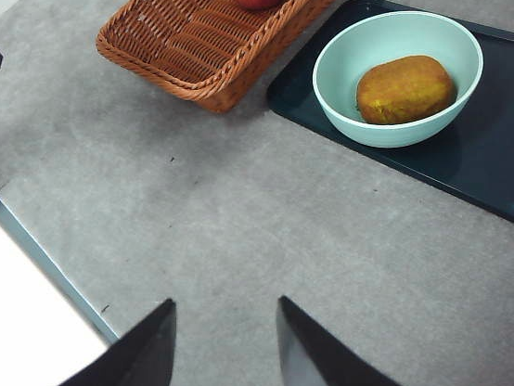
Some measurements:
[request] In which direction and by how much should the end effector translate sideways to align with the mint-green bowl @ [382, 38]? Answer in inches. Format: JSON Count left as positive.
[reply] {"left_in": -5.3}
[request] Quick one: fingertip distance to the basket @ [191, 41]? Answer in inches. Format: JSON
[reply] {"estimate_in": 17.0}
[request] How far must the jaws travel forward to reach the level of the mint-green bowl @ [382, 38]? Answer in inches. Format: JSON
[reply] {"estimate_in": 11.3}
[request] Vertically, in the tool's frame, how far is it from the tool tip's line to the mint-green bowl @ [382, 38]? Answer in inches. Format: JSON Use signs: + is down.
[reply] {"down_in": -3.1}
